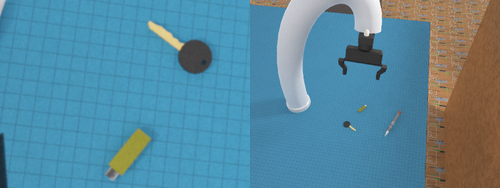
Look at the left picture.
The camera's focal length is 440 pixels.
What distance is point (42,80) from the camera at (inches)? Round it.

around 13in

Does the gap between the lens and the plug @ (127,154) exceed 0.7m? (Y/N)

N

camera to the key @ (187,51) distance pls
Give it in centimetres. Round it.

around 33cm

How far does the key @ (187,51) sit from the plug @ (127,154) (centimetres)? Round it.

around 9cm

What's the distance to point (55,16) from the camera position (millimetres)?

around 333mm

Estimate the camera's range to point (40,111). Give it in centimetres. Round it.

around 33cm

